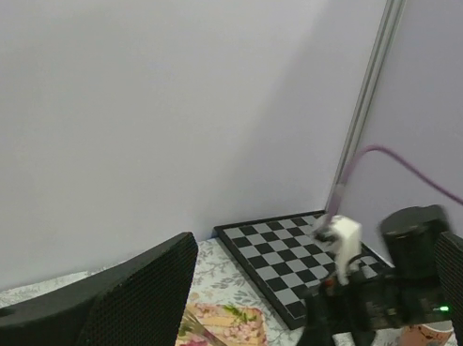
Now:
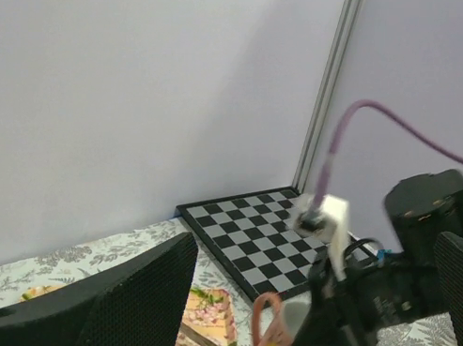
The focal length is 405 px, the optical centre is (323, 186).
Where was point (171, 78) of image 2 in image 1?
[213, 106]
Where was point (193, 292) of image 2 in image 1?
[228, 308]
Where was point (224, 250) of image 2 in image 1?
[258, 271]
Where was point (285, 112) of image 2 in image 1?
[319, 138]
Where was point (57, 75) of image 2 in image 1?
[114, 104]
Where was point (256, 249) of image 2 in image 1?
[289, 271]
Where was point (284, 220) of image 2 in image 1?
[316, 243]
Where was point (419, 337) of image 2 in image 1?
out of view
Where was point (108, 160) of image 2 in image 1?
[154, 182]
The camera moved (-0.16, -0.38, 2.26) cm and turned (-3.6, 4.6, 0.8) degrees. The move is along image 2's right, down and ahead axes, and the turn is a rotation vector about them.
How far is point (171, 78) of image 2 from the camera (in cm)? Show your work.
In image 1: (213, 106)
Lens distortion: small
Without the rotation = (213, 106) rotated by (3.6, -4.6, -0.8) degrees = (174, 79)
Shift in x = 174 - 171 = 3 px, too small to triangulate
Depth by eye ≈ 68.7 cm
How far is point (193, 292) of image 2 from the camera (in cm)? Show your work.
In image 1: (228, 308)
Lens distortion: small
Without the rotation = (228, 308) rotated by (3.6, -4.6, -0.8) degrees = (196, 285)
Shift in y = 285 - 292 = -7 px, too small to triangulate
Depth by eye ≈ 66.8 cm
